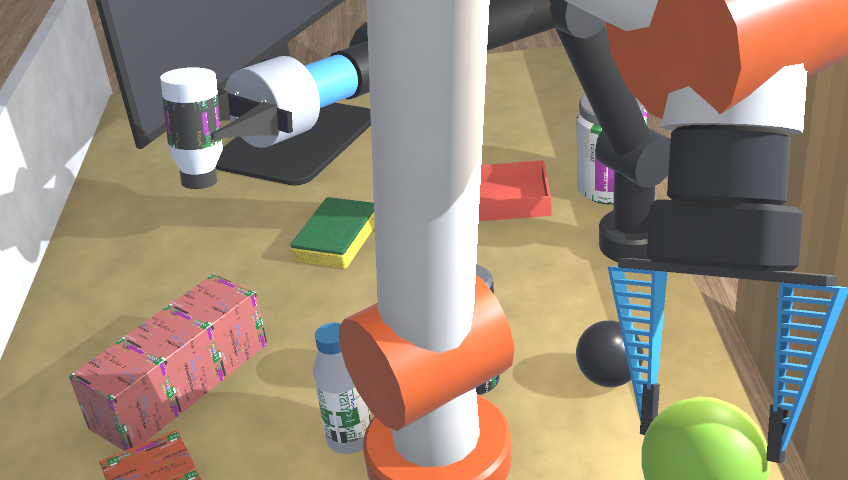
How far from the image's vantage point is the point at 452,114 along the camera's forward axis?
723mm

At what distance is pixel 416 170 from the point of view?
0.75 metres

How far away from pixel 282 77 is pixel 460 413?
0.33m

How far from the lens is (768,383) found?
193.8 cm

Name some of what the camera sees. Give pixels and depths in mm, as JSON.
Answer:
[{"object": "bottle", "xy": [192, 124], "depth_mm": 848}, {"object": "sponge", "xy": [334, 233], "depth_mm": 1303}]

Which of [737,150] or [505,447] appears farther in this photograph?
[505,447]

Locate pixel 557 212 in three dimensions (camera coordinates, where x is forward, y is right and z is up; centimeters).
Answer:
(134.7, 16.9, 3.5)

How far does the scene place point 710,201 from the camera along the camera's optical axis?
24.11 inches

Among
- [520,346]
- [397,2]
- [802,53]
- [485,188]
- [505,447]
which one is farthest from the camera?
[485,188]

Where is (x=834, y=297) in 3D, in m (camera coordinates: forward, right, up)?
(0.581, 0.224, -0.031)

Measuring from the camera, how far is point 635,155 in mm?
1158

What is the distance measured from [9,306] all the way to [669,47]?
91.2cm

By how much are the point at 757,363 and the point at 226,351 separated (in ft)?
3.95

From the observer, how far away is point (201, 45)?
1.32 meters

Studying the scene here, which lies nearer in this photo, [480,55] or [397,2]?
[397,2]

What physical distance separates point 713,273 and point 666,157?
0.57 meters

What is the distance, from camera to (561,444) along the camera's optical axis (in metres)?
1.02

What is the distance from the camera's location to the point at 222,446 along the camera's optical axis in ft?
3.47
